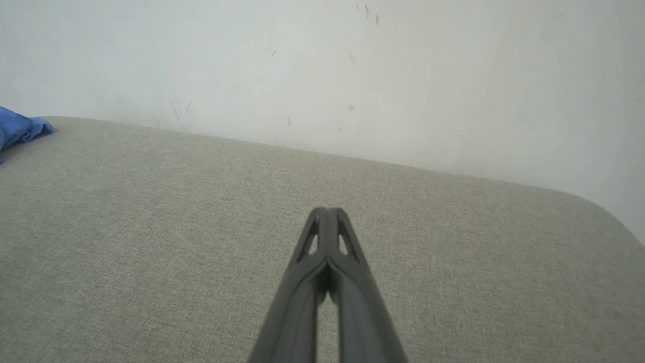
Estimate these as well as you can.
[request] What is the depth value of pixel (137, 274)?
[reply] 26.0 cm
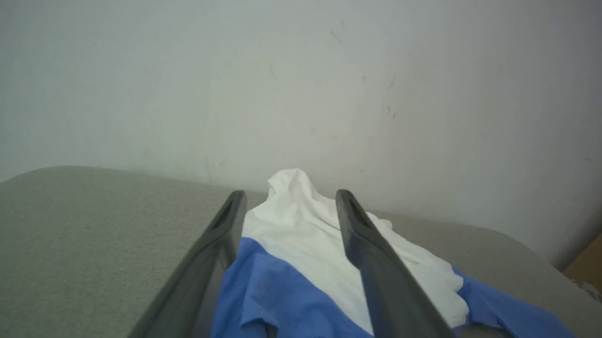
[request] What is the depth value of pixel (438, 86)?
[reply] 53.1 cm
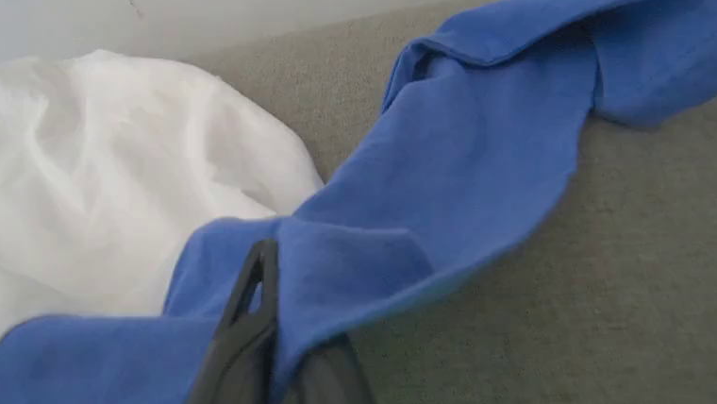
[request] What is the depth value of pixel (685, 297)?
[reply] 17.2 cm
